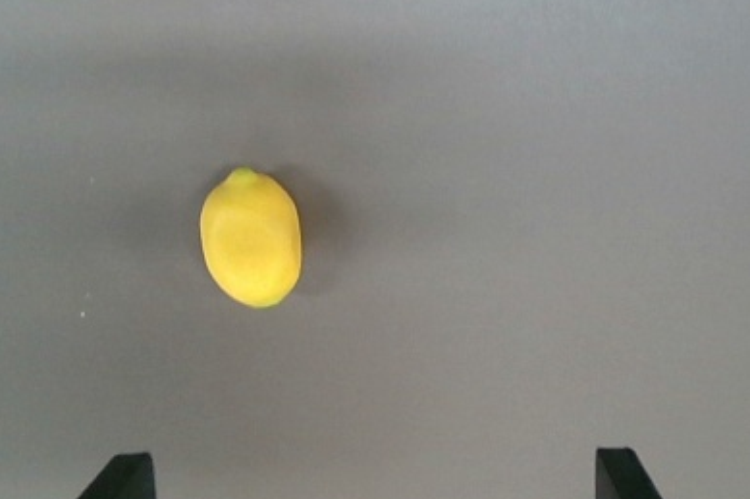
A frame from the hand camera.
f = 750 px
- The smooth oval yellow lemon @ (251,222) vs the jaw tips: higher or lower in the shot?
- Higher
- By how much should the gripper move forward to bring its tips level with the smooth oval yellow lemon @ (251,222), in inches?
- ~11.7 in
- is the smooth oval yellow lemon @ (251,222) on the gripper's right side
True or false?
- False
